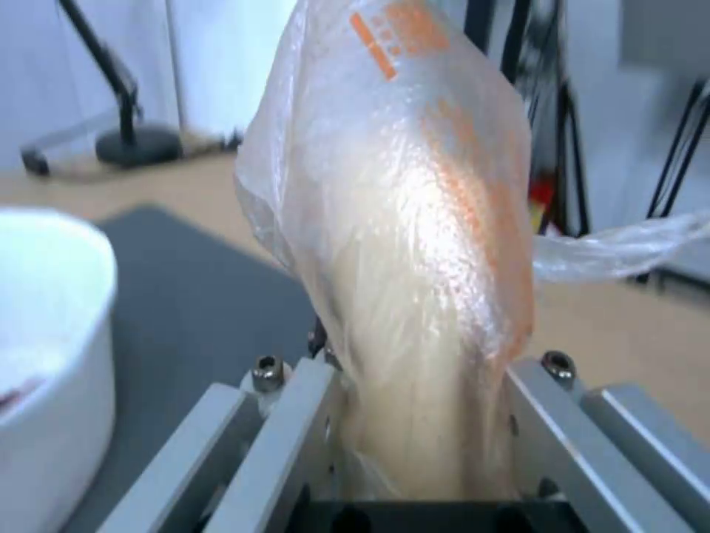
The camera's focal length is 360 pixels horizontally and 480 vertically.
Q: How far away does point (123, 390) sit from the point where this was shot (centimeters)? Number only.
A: 29.1
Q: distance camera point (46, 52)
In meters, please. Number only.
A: 0.861
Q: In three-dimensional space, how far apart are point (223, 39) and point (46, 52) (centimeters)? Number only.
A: 50.0
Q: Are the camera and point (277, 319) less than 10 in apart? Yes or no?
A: no
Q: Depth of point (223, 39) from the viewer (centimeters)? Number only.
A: 72.4
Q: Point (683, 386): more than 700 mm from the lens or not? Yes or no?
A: no
